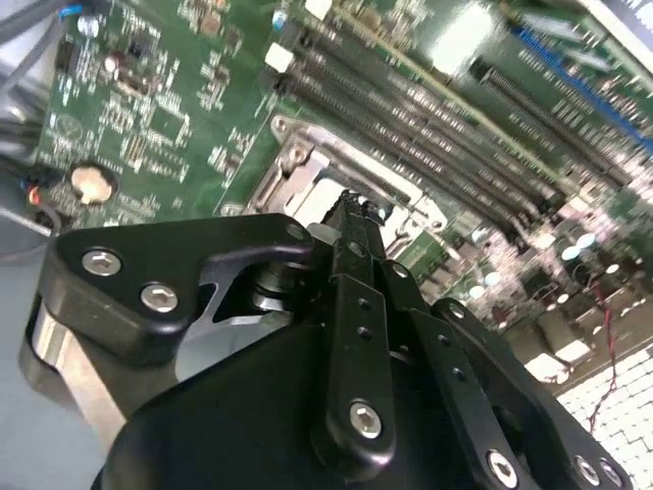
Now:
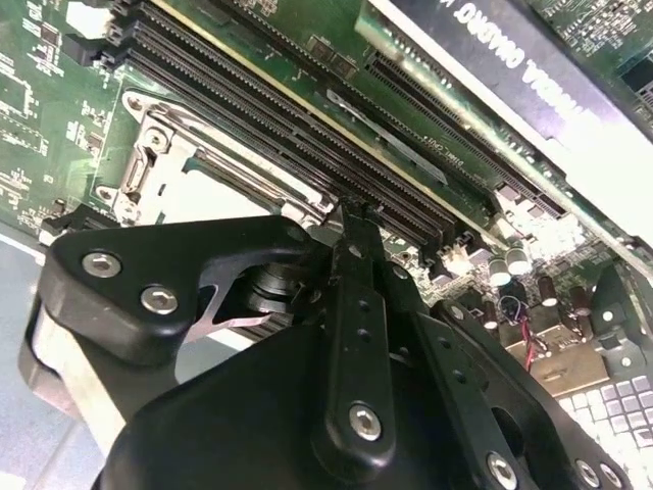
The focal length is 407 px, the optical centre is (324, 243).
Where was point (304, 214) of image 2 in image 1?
[408, 214]
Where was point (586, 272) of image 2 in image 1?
[635, 242]
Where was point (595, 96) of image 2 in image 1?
out of view
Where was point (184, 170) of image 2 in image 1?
[314, 181]
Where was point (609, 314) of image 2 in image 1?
out of view
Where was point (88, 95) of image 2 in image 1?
[239, 123]
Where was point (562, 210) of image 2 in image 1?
[621, 184]
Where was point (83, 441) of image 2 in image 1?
hidden
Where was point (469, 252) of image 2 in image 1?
[555, 225]
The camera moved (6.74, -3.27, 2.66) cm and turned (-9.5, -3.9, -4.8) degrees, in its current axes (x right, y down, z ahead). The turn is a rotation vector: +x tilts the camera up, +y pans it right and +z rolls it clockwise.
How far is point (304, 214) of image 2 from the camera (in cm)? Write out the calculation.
Same point in image 1: (408, 214)
Lens distortion: small
Without the rotation = (408, 214) rotated by (9.5, 3.9, 4.8) degrees = (445, 152)
Parallax in x = 445 - 304 = 141 px
Pixels from centre = 445 - 324 = 121 px
Depth = (focal length · move right - pixels from centre · move ahead) / parallax = (407 · 6.74 - 121 · 2.66) / 141 = (2743.18 - 321.86) / 141 = 2421.32 / 141 = 17.2 cm
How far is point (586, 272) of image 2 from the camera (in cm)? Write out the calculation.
Same point in image 1: (635, 242)
Lens distortion: small
Without the rotation = (635, 242) rotated by (9.5, 3.9, 4.8) degrees = (686, 201)
Parallax in x = 686 - 586 = 100 px
Pixels from centre = 686 - 324 = 362 px
Depth = (focal length · move right - pixels from centre · move ahead) / parallax = (407 · 6.74 - 362 · 2.66) / 100 = (2743.18 - 962.92) / 100 = 1780.26 / 100 = 17.8 cm
